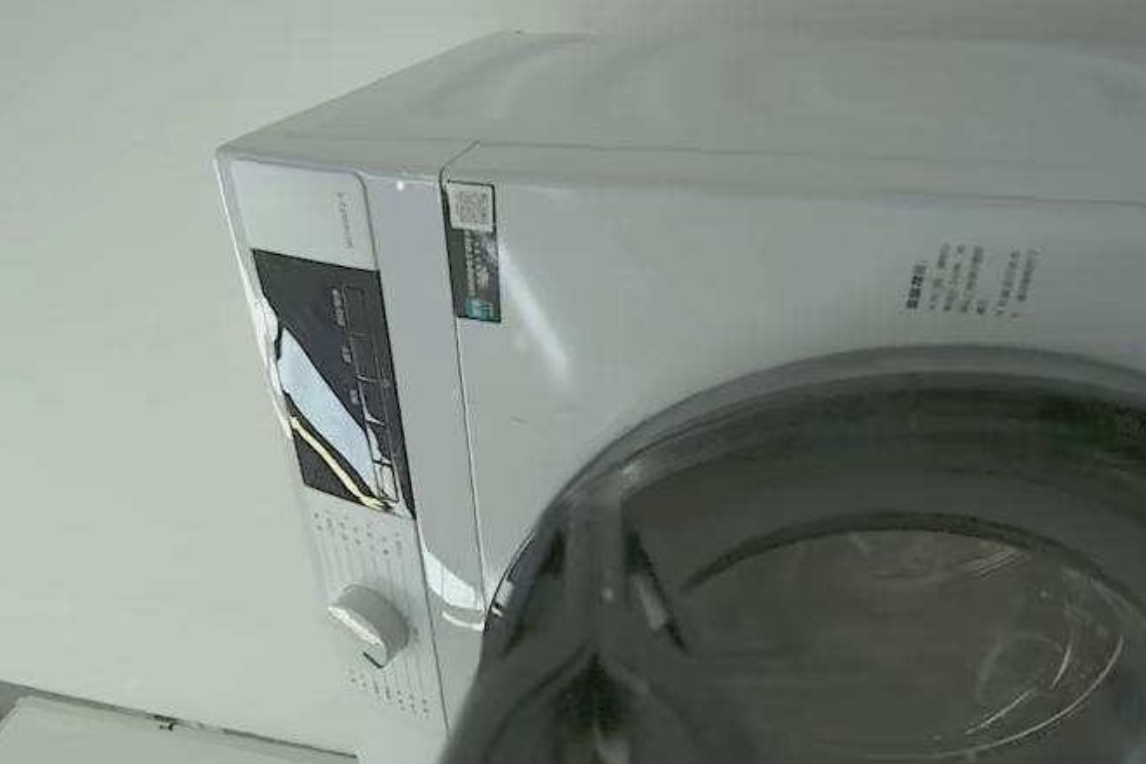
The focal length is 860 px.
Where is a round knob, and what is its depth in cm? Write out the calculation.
Location: (368, 624)
Opposite edges: (340, 592), (400, 652)
Size in pixels = sqrt((400 - 340)^2 + (652 - 592)^2) = 85 px
True size: about 5.4 cm
Distance from the camera = focal length * true size / size in pixels = 860 * 5.4 / 85 = 54.6 cm
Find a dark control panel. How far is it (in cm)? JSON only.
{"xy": [339, 381], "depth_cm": 45.5}
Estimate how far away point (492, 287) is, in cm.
39.3
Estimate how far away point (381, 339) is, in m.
0.429
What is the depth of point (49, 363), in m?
1.259
